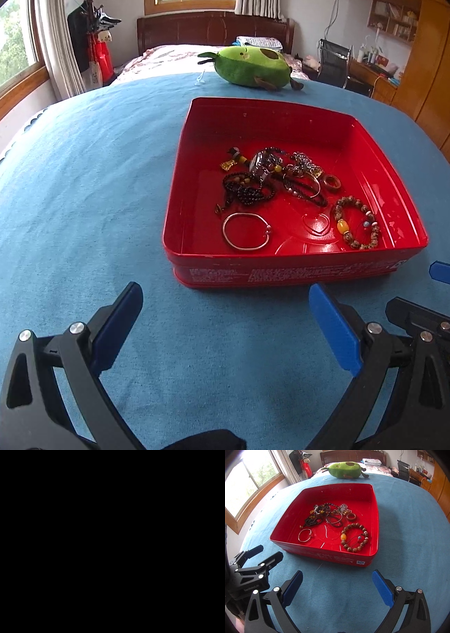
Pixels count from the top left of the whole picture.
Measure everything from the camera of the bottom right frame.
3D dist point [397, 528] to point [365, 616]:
23 centimeters
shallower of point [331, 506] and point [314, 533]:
point [314, 533]
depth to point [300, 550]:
17 centimeters
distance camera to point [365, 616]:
13 centimeters
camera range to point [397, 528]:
19 centimeters
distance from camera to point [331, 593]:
16 centimeters
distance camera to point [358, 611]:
13 centimeters
